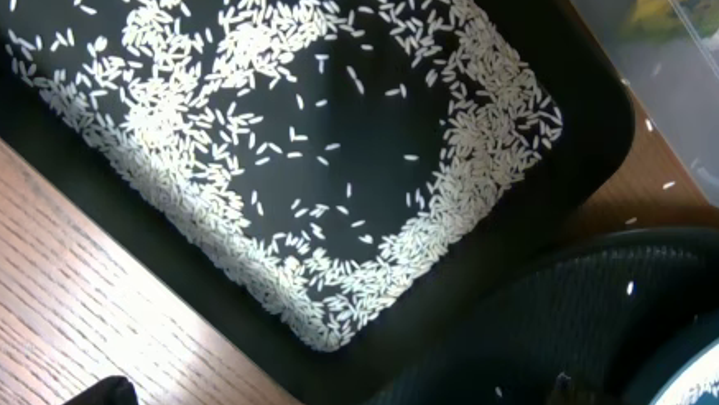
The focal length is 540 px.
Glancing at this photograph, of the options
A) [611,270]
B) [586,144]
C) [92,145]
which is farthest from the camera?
[611,270]

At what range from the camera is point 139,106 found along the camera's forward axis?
0.228 meters

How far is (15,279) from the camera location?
23.9 centimetres

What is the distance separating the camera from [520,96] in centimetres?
25.1

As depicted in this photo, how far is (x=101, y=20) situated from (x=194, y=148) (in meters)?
0.064

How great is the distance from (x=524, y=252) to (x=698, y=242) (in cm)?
9.8

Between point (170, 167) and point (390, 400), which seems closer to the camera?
point (170, 167)

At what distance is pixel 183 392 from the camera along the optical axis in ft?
0.853

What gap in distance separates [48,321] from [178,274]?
0.075 metres

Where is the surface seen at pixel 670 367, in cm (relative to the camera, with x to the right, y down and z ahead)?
(15.1, 8.1, 26.1)

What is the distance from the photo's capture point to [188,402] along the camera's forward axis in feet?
0.857

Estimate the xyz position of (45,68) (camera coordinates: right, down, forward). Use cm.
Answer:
(-13.2, -5.6, 22.0)

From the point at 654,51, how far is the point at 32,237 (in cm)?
28.1

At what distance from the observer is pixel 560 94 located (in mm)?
251

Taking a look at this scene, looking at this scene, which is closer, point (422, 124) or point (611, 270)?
point (422, 124)

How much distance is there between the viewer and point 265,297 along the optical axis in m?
0.251

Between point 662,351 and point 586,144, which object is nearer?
point 586,144

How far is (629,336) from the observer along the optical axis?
11.06 inches

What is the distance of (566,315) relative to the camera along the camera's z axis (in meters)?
0.273

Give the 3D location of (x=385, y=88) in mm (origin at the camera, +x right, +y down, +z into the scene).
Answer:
(12, -51, 241)

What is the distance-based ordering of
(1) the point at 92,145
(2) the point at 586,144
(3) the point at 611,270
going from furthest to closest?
(3) the point at 611,270, (2) the point at 586,144, (1) the point at 92,145

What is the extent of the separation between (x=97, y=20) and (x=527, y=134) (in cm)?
19.6

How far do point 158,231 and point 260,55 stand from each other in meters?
0.089
